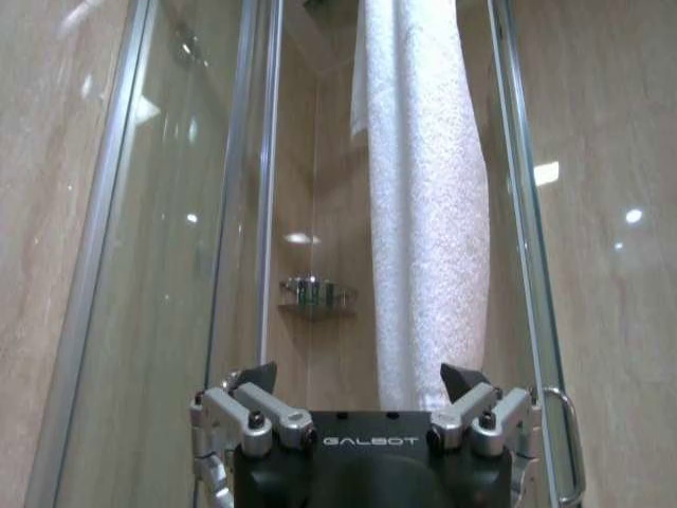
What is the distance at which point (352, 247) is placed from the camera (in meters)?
1.40

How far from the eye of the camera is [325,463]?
116mm

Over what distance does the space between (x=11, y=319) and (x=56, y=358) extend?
88mm

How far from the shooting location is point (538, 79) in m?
1.18

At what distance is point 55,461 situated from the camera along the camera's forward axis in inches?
23.72

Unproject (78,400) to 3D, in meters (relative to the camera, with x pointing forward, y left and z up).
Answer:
(0.636, 0.491, -0.199)

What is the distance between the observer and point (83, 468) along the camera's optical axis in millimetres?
617

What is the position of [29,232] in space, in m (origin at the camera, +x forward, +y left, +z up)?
(0.638, 0.585, 0.037)

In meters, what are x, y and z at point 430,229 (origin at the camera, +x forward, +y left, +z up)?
(0.360, -0.092, 0.023)

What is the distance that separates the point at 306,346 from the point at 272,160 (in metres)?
0.90

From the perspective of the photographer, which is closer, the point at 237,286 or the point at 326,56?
the point at 237,286

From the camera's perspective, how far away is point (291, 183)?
141.8cm

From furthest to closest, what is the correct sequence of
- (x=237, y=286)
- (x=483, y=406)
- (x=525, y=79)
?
1. (x=525, y=79)
2. (x=237, y=286)
3. (x=483, y=406)

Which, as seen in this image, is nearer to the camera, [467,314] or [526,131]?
[467,314]

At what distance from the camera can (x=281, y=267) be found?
1.30 metres

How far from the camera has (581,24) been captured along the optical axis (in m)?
1.15

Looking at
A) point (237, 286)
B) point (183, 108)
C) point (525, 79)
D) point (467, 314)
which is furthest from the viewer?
point (525, 79)

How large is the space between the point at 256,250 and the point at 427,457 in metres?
0.46

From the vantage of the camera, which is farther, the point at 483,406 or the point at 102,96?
the point at 102,96

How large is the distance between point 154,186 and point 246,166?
0.38 meters

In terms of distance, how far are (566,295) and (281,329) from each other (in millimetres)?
914

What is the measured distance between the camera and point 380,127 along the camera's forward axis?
48.0cm

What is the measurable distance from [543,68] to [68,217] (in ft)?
4.63
